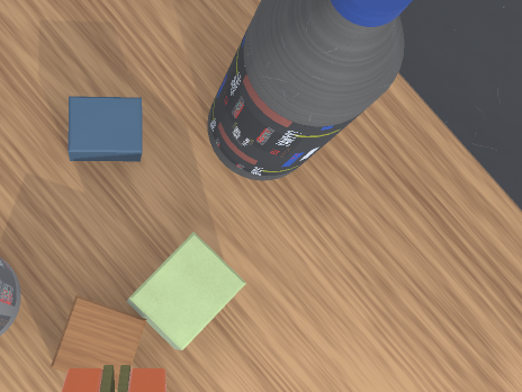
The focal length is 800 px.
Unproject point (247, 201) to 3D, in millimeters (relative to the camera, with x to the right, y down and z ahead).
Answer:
(-8, 3, 475)

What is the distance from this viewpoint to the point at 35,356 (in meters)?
0.44

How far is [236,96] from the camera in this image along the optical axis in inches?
15.15

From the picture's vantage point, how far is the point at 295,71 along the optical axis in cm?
32.5

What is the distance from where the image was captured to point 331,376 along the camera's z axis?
0.47 meters

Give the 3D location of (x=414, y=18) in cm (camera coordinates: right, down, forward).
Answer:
(17.6, -20.5, 96.2)

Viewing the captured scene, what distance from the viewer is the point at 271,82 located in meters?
0.34

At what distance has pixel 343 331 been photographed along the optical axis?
0.47m

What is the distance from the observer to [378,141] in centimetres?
49.7

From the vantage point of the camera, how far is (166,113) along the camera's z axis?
47.5 cm

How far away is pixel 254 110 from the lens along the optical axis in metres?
0.37
